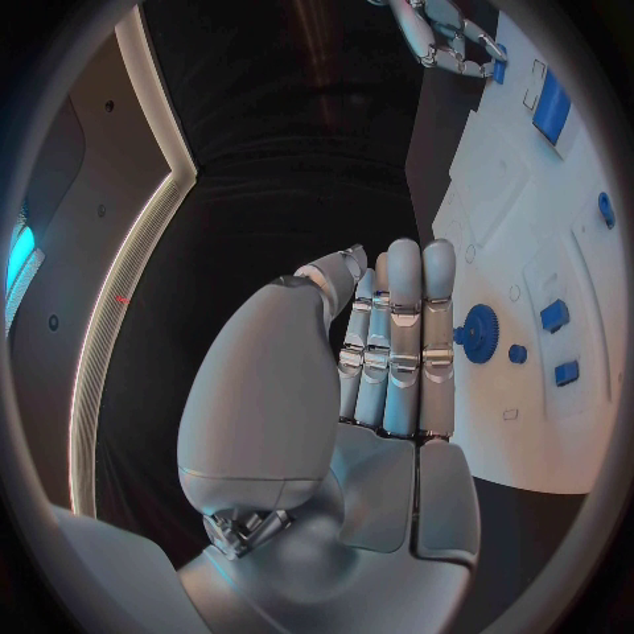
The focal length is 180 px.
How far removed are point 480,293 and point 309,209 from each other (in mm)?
879

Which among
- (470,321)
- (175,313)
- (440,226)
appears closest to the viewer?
(470,321)

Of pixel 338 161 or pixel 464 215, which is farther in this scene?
pixel 338 161

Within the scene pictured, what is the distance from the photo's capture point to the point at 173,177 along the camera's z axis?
1035 millimetres

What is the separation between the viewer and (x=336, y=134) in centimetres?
86.5

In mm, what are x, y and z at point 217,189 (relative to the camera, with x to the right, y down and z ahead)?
(-763, -763, 1088)

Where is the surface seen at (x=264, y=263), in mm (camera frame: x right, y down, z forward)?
(-265, -208, 837)

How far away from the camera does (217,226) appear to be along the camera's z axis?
96.9 cm

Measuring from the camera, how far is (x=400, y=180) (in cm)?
87.8

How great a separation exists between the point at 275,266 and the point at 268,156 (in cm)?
77.5

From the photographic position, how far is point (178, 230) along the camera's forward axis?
1.022 m

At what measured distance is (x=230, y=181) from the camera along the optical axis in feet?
3.565

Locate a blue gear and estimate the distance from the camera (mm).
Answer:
[478,334], 163 mm

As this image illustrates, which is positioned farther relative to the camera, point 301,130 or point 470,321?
point 301,130

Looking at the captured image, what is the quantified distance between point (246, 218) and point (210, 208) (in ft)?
1.236

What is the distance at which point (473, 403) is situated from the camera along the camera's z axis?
0.181m

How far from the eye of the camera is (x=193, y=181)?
3.911 ft

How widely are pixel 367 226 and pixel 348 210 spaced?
5.11 inches
